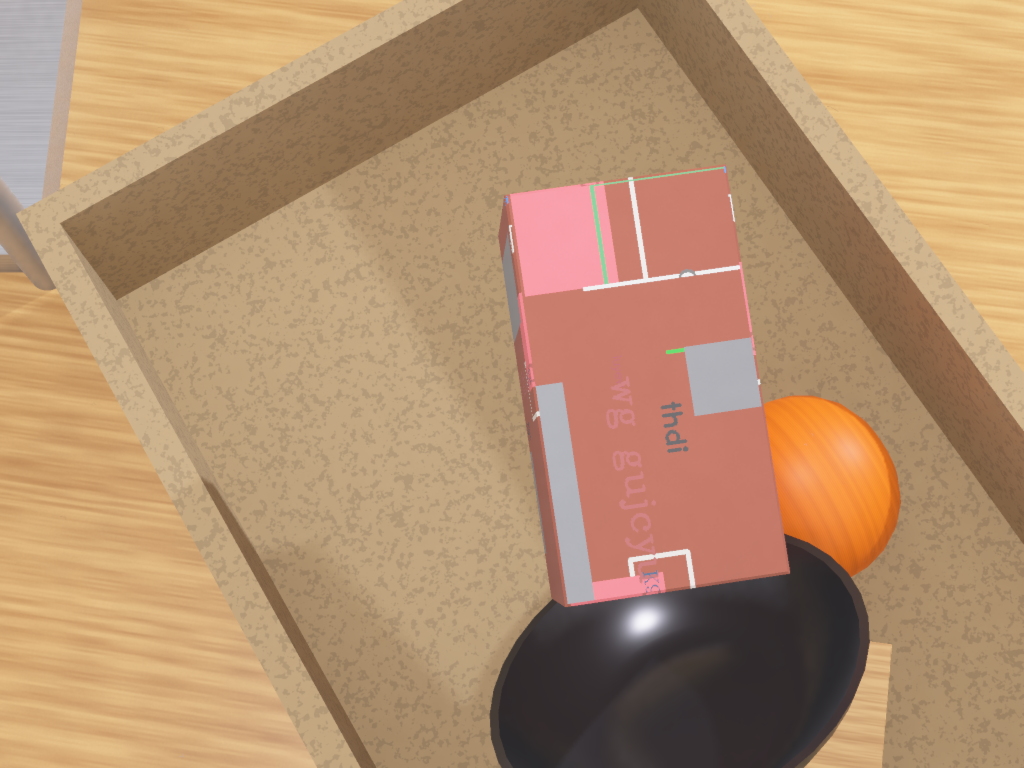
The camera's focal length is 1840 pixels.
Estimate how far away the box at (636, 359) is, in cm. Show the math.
Physical span ≈ 12.1 cm
Edge pixels: (610, 180), (671, 590)
Span in pixels = sqrt((671 - 610)^2 + (590 - 180)^2) = 415 px
Depth = focal length * physical span / span in pixels = 1840 * 12.1 / 415 = 53.6 cm
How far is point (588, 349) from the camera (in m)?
0.538
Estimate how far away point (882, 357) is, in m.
0.681
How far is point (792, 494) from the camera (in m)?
0.601
